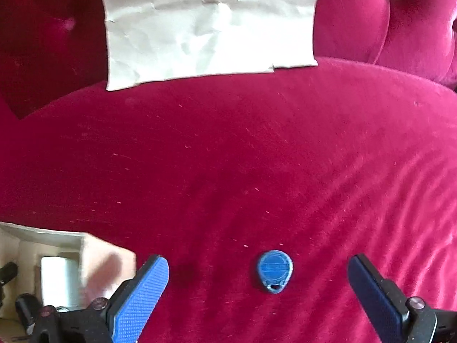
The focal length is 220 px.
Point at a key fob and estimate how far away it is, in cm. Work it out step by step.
Pixel: (273, 271)
Opposite edges: (264, 288), (283, 251)
Size in pixels = sqrt((283 - 264)^2 + (288 - 251)^2) = 42 px
True size ≈ 3.2 cm
Distance from the camera = focal length * true size / size in pixels = 220 * 3.2 / 42 = 16.8 cm
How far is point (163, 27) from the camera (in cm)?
22.1
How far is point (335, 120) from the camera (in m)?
0.224
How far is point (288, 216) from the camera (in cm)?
18.1
